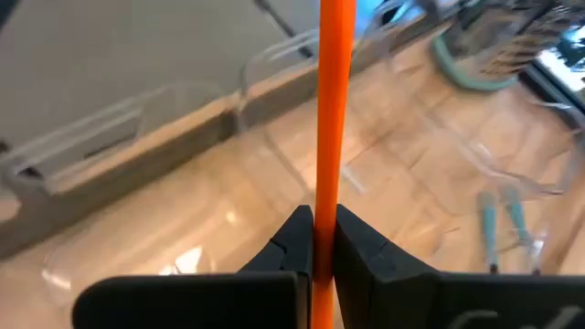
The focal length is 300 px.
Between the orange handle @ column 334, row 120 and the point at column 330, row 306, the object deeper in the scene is the point at column 330, row 306.
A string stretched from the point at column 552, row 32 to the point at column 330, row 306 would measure 49.7 cm.
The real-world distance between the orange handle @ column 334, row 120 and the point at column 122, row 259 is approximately 22.5 cm.
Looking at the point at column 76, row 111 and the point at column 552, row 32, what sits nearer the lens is the point at column 76, row 111.
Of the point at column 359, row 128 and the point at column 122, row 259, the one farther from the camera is the point at column 359, row 128.
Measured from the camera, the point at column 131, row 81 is 29.5 cm away.
